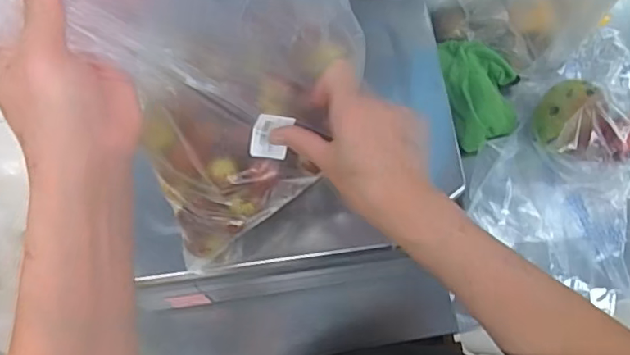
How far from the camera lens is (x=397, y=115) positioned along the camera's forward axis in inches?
15.56

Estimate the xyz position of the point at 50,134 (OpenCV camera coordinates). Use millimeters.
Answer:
(-138, -24, 305)

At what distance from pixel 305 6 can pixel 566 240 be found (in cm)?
45.7

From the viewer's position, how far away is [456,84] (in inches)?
27.24

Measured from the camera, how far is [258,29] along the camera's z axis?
35.3 cm

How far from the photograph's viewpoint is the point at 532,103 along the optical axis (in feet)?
2.222

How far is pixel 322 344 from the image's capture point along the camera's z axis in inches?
26.10

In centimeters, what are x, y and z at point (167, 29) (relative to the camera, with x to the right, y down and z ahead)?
(-9.3, -9.6, 35.6)

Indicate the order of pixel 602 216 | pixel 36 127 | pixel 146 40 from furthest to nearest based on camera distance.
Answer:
pixel 602 216
pixel 146 40
pixel 36 127

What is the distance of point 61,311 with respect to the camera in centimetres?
32.1

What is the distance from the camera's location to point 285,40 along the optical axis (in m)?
0.370

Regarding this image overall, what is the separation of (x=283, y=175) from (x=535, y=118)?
1.253 ft

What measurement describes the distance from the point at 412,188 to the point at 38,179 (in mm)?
232

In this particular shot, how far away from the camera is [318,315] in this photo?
66.3 cm

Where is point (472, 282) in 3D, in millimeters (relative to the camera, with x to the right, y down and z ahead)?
(112, 74, 376)

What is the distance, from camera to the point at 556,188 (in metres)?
0.650

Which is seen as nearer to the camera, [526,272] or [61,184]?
[61,184]

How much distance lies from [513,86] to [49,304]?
60.9cm

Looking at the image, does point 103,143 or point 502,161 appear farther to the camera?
point 502,161

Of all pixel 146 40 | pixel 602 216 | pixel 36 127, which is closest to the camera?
pixel 36 127

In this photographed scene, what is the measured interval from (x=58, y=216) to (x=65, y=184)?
0.060 ft

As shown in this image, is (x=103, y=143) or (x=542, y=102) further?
(x=542, y=102)

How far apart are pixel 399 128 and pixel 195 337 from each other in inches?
15.53
